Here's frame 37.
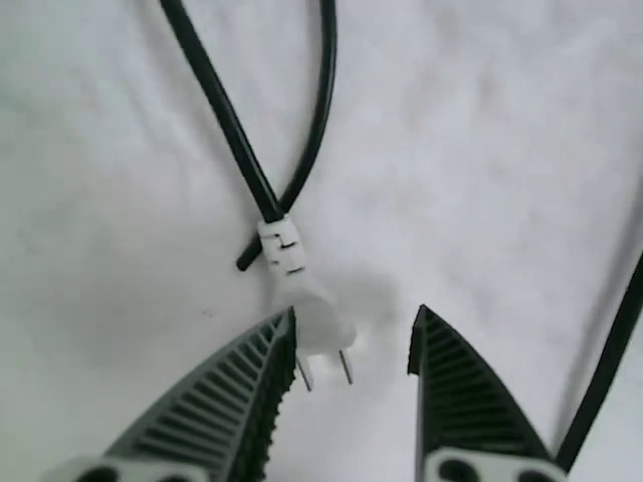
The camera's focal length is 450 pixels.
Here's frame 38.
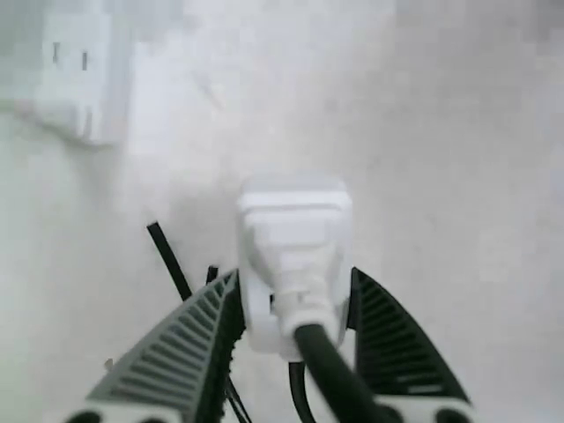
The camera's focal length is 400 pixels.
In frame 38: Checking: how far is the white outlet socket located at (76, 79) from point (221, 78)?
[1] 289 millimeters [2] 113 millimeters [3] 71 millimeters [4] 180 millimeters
[3]
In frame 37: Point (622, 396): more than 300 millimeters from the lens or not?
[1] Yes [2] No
[2]
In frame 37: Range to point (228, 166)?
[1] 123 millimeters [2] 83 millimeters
[1]
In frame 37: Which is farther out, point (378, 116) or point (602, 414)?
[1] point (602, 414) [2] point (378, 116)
[1]
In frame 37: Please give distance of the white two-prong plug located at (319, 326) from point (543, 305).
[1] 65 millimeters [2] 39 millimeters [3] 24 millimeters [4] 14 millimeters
[1]
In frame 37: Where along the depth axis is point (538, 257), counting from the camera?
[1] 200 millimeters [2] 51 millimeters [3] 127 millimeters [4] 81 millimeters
[3]
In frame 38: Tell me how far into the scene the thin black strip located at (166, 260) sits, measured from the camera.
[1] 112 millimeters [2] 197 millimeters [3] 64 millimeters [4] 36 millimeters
[2]
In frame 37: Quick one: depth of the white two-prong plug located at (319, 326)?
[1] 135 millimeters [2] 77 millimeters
[1]
